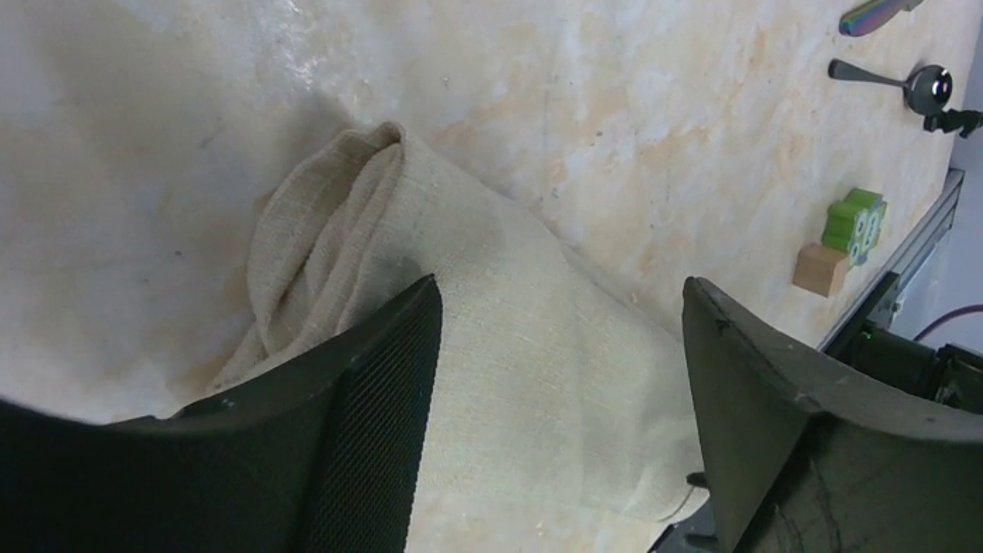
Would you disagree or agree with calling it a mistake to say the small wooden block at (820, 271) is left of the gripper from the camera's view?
Agree.
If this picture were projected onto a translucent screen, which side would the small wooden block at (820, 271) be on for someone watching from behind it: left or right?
Left.
